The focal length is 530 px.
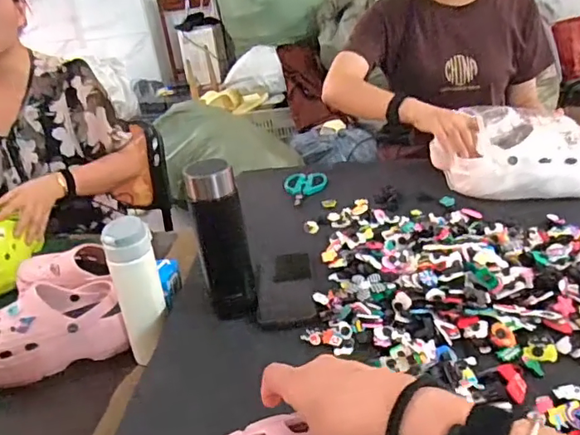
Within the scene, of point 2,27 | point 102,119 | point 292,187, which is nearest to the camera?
point 292,187

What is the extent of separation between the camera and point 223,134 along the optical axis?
255.3 centimetres

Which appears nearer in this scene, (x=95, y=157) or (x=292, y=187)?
(x=292, y=187)

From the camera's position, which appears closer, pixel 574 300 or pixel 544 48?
pixel 574 300

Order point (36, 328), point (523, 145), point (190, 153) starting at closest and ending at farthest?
point (36, 328) → point (523, 145) → point (190, 153)

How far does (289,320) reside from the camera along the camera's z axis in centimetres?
68.3

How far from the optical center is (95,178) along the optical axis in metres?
1.32

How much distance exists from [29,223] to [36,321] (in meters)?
0.39

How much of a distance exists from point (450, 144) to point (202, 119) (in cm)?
180.2

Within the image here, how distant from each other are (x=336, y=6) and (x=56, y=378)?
2115 millimetres

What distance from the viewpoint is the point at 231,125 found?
2596mm

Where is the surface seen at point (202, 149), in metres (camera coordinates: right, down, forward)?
(-0.415, -0.323, 2.478)

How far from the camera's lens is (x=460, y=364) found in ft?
1.91

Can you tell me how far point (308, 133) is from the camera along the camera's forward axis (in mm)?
2588

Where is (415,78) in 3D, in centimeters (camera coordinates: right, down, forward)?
(28.0, -31.1, 117.5)

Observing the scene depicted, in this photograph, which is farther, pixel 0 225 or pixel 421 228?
pixel 0 225

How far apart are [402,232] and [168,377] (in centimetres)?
39.7

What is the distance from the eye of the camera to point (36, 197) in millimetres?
1114

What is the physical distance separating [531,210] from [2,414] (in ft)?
2.88

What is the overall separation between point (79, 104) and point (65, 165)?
150mm

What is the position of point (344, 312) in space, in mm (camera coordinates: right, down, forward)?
(69, 121, 666)

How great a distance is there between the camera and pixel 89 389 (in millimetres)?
780

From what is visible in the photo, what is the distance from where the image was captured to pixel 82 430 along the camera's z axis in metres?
0.72
